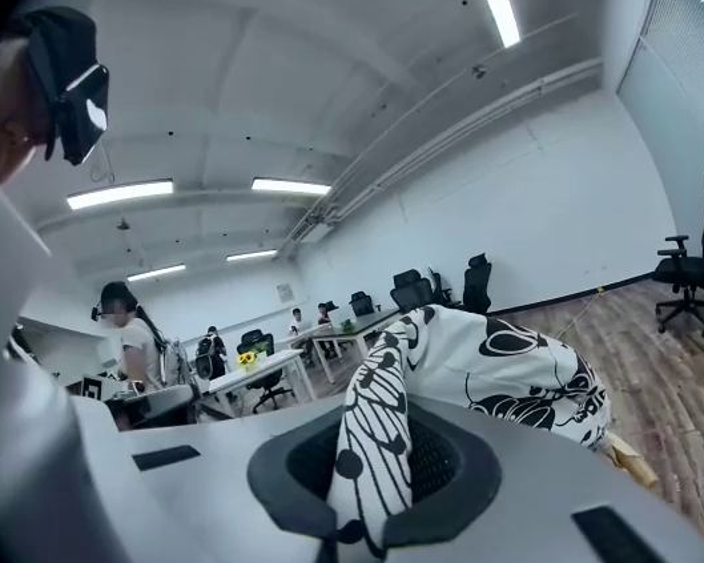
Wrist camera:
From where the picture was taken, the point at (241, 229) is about 5369 mm away.
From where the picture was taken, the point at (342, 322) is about 2389 mm away.
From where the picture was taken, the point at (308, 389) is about 2037 mm away.
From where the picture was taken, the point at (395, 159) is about 3640 mm away.
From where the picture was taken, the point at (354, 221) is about 5178 mm away.
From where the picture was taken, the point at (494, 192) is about 2603 mm away.
